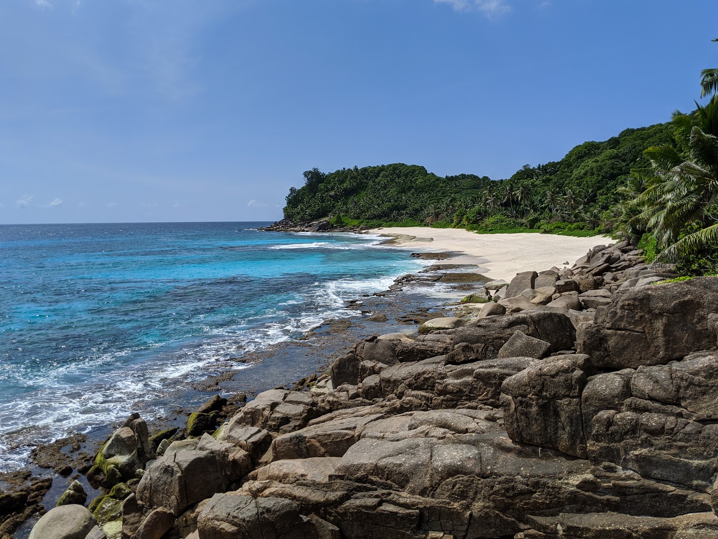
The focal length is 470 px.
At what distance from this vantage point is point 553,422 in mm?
8818

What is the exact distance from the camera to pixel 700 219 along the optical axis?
23911 millimetres

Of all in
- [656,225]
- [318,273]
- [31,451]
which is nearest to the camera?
[31,451]

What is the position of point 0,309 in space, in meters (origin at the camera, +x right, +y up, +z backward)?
(-30.98, -3.47, -39.85)

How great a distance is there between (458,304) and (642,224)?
60.5ft

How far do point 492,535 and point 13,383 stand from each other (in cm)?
2305

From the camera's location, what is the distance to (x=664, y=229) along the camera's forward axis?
26378 mm

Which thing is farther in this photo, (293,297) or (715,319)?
(293,297)

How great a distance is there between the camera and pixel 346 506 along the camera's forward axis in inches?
361

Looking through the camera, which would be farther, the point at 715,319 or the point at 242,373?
the point at 242,373

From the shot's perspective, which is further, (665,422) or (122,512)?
(122,512)

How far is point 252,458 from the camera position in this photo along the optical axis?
12.2 metres

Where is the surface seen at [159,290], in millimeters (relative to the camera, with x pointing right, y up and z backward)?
(-20646, -2185, -47920)

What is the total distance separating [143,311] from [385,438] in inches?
1279

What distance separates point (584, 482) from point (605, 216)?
77783mm

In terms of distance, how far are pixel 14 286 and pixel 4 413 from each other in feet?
142

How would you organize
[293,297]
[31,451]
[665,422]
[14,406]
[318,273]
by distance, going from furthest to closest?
[318,273]
[293,297]
[14,406]
[31,451]
[665,422]

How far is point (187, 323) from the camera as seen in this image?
32691mm

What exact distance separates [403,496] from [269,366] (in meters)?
15.2

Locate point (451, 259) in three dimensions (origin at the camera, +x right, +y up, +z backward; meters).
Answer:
(12.54, 1.28, -63.22)

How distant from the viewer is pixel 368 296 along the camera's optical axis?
40.0m

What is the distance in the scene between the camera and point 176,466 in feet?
36.6

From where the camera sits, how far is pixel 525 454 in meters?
8.90
